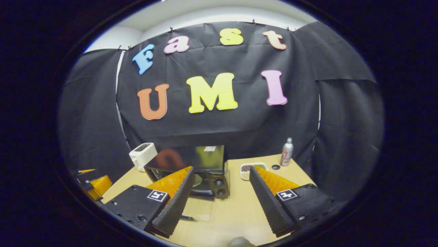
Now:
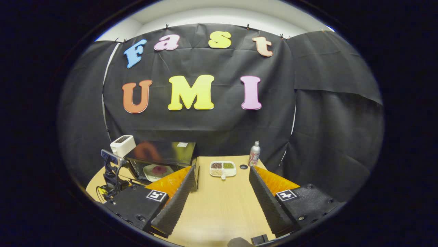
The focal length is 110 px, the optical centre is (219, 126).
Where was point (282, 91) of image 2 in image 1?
[303, 84]
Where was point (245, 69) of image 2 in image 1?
[263, 63]
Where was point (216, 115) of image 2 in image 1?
[241, 114]
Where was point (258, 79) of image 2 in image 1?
[279, 73]
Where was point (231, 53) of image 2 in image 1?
[246, 49]
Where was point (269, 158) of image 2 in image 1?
[299, 155]
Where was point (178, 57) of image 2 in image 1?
[192, 58]
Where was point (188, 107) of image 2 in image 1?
[210, 108]
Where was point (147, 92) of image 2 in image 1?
[165, 97]
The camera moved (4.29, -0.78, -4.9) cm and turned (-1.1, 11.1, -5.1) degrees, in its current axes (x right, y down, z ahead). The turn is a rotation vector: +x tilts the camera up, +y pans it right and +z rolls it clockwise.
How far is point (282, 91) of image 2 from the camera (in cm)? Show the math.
In image 1: (303, 84)
Lens distortion: too large to triangulate
Depth by eye ≈ 77.8 cm
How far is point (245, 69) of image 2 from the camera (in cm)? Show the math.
In image 1: (263, 63)
Lens distortion: too large to triangulate
Depth by eye ≈ 72.9 cm
